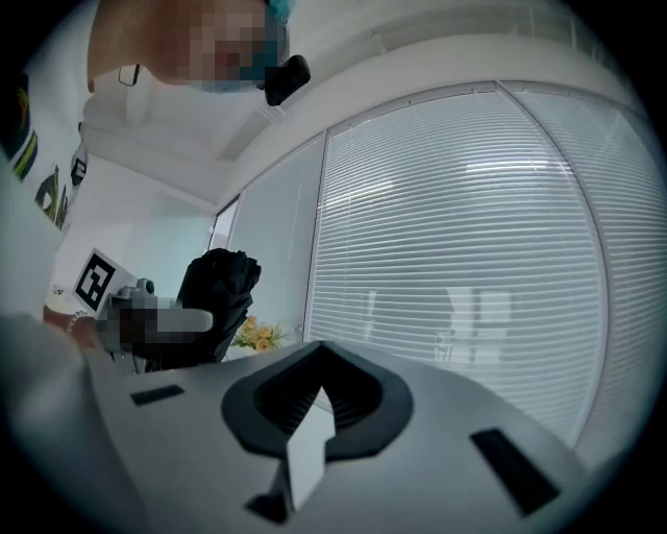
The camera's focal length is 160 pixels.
Input: How far is pixel 225,147 from where the picture was taken? Give it in inches. Just the number.
Output: 72.3
Input: How far back from the lens is pixel 343,287? Give it in inches. Just the number.
Output: 23.1
Input: Range to pixel 245,242? Give it in inches. Just the number.
Output: 44.2
Input: Is pixel 217,197 further away from the camera than pixel 447,257? Reply YES or NO.
Output: YES
